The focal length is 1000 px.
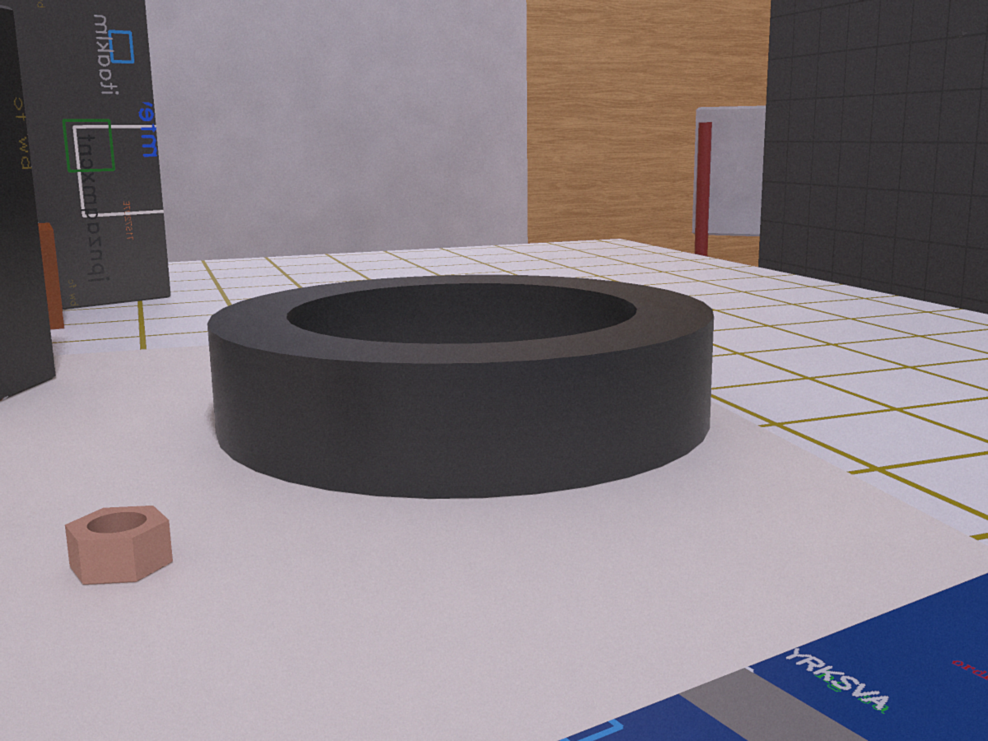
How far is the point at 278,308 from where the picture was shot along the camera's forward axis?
0.22 metres

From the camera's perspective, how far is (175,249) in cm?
69.9

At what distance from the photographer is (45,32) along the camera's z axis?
0.36 m

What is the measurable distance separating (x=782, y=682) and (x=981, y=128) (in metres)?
0.46

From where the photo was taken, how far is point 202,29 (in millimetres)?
675

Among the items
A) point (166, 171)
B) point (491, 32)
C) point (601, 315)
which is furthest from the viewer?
point (491, 32)

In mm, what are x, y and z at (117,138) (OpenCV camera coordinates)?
(-144, -89, 384)

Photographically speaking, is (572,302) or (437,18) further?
(437,18)

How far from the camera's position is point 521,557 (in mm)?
149

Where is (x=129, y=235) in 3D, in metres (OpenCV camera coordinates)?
(-0.143, -0.053, 0.393)

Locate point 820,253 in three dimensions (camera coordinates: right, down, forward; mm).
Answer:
(194, -69, 598)

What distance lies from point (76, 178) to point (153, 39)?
13.09 inches

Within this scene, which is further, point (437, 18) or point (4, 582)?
point (437, 18)

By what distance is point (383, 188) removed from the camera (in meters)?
0.74

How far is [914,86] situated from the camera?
515mm

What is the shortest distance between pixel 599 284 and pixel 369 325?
59 millimetres

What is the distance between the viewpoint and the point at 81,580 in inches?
5.59

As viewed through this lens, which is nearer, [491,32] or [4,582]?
[4,582]

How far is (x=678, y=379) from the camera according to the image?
0.19 meters

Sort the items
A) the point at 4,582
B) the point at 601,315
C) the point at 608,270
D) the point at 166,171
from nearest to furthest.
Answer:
the point at 4,582 → the point at 601,315 → the point at 608,270 → the point at 166,171

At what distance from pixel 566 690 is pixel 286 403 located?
8.5 centimetres

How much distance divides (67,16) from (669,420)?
0.960ft

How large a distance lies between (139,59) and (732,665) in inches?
13.68
